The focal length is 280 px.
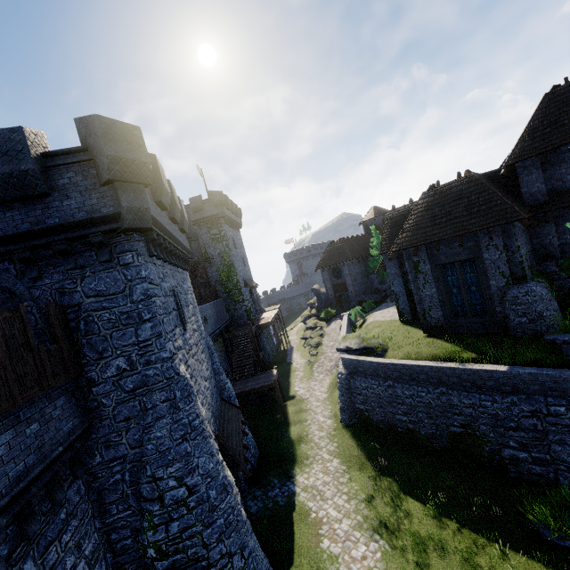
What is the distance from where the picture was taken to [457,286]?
17.0m

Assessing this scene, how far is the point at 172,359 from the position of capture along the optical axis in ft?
31.1

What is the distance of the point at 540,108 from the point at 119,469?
2555 centimetres

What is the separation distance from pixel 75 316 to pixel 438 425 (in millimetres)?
16190

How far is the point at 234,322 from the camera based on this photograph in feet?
120

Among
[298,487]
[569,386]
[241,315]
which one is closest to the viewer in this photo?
[569,386]

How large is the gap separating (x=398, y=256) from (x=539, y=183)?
9030 millimetres

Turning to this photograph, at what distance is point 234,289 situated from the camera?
36.4 meters

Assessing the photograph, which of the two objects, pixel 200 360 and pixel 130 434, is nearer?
pixel 130 434

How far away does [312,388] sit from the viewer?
26250 mm

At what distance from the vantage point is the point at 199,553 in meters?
8.70

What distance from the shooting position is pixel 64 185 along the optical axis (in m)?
8.35

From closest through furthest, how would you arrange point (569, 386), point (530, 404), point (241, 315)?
point (569, 386) → point (530, 404) → point (241, 315)

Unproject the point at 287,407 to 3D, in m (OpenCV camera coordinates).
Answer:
(0.19, 10.29, 23.95)

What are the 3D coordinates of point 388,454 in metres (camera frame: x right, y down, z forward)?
(5.59, 9.14, 15.36)

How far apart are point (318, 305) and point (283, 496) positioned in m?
30.6

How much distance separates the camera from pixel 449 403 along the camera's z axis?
13.6 meters

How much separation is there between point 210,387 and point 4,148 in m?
12.2

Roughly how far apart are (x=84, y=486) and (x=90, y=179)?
30.0 ft

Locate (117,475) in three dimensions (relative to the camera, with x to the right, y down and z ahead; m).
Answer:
(-5.25, 5.95, 8.91)

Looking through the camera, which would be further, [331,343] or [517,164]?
[331,343]

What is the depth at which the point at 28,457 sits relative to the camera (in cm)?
627
